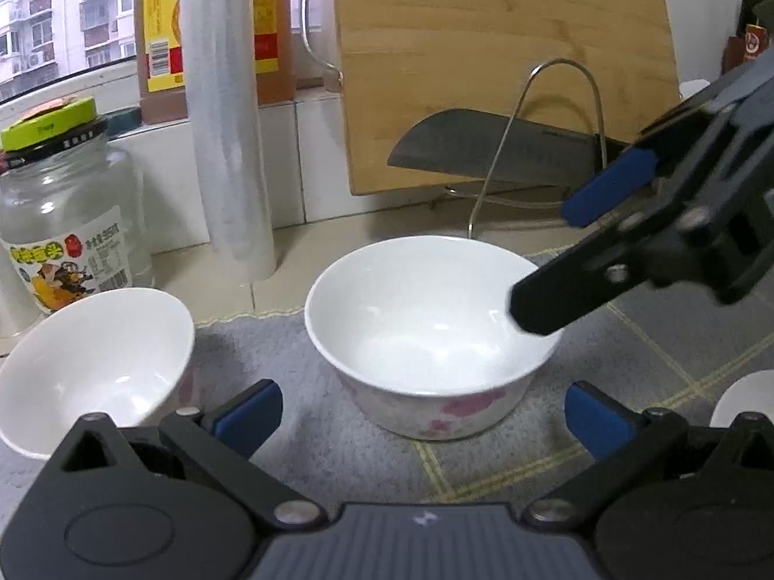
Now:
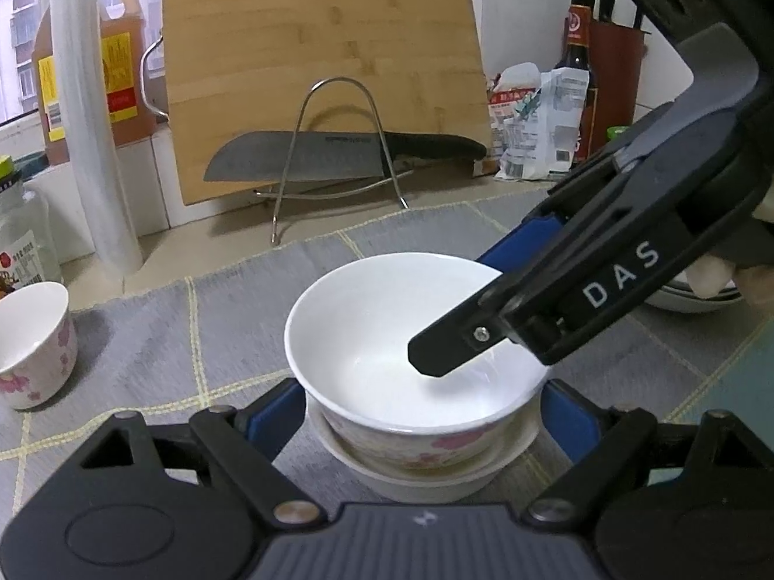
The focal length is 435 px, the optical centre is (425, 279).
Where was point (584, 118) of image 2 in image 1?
hidden
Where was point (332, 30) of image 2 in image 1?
[540, 3]
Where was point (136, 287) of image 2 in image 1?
[274, 300]
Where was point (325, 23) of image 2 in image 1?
out of view
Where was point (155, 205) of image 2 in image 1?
[291, 190]
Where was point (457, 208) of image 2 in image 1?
hidden
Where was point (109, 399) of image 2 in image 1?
hidden
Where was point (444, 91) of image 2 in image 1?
[646, 97]
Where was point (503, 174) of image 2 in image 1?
hidden
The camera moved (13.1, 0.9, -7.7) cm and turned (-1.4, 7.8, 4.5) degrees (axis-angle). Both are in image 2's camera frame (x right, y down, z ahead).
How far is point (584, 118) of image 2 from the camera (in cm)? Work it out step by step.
Match in image 1: hidden, so can't triangulate
Depth by eye ≈ 54.1 cm
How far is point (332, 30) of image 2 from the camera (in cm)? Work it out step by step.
Match in image 1: (540, 3)
Lens distortion: too large to triangulate
Depth by eye ≈ 38.0 cm
